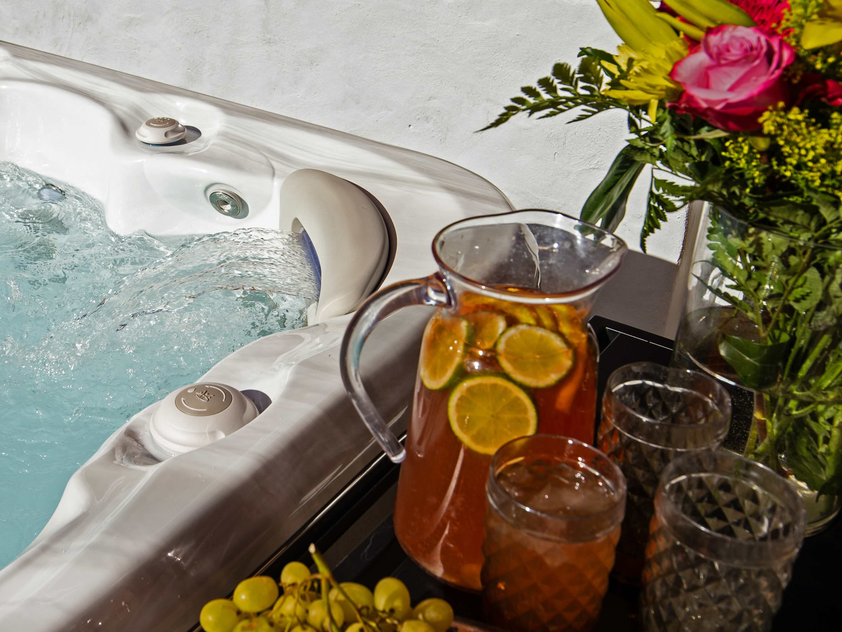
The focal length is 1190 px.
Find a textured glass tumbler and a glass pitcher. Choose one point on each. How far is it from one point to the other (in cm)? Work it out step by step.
Textured glass tumbler: at (654, 439), depth ~ 82.7 cm
Glass pitcher: at (488, 369), depth ~ 79.6 cm
Gap across the image ~ 13.2 cm
Depth gap = 82.7 - 79.6 = 3.1 cm
Distance = sqrt(gap across the image**2 + depth gap**2) = sqrt(13.2**2 + 3.1**2) = 13.6 cm
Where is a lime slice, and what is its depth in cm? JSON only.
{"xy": [490, 412], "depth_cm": 80.1}
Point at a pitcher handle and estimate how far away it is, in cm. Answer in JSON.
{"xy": [362, 331], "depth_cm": 81.7}
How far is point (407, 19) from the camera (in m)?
1.97
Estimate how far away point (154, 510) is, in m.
0.97
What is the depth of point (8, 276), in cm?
183.4
